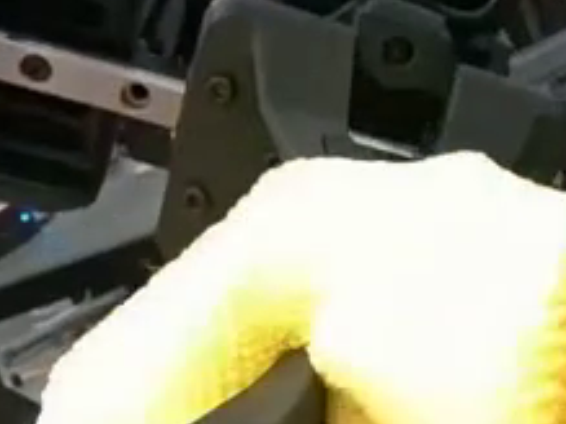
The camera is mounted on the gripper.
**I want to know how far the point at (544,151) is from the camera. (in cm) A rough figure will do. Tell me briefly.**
The distance between the lens and the point at (544,151) is 17 cm.

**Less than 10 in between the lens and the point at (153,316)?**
yep

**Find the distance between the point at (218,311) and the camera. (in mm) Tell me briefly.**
The point at (218,311) has a depth from the camera of 110 mm.

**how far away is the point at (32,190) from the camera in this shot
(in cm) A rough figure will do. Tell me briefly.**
The z-distance from the camera to the point at (32,190) is 20 cm.

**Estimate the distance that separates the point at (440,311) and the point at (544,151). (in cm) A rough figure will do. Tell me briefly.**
The distance of the point at (440,311) from the point at (544,151) is about 9 cm.

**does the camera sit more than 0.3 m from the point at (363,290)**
nope

